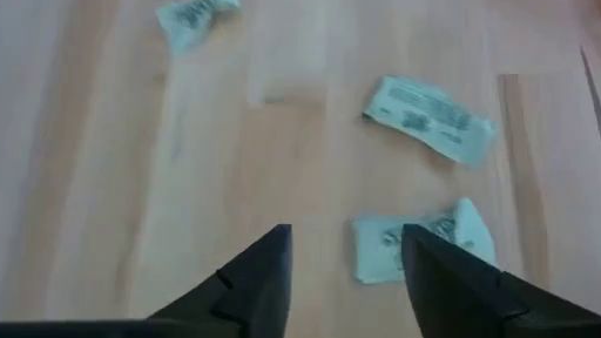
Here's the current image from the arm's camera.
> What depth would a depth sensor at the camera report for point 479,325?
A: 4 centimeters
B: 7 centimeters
B
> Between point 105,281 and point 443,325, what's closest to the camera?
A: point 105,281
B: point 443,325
B
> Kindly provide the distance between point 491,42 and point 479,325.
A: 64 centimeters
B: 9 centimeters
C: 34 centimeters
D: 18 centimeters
D
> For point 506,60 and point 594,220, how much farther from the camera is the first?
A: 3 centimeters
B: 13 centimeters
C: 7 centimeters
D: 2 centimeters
A
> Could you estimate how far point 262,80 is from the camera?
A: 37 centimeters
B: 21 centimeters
B
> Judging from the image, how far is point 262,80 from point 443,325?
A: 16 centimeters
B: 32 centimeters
A
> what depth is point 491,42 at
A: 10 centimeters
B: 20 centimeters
B
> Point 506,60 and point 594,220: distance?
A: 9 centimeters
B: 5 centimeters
A
